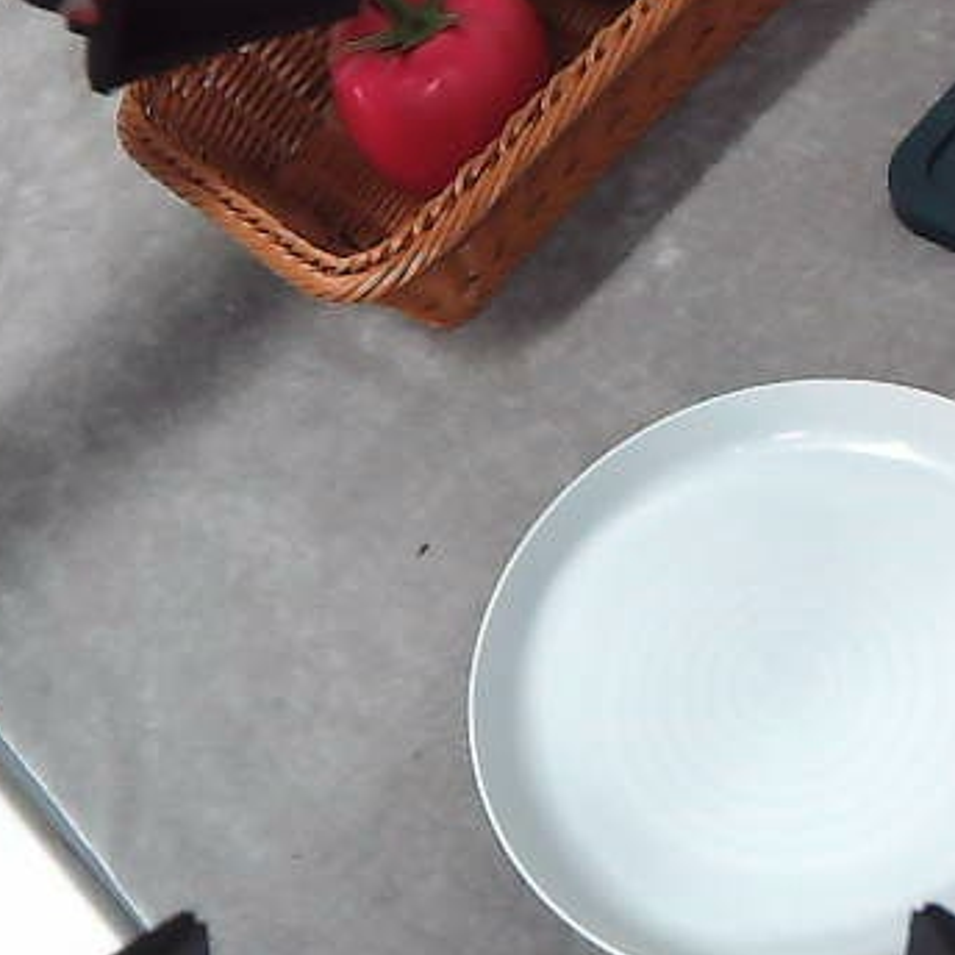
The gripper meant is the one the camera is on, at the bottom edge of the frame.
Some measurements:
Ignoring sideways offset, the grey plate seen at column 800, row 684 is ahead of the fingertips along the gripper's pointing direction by 22.6 cm.
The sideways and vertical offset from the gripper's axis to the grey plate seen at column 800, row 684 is 6.9 cm right and 6.7 cm down.
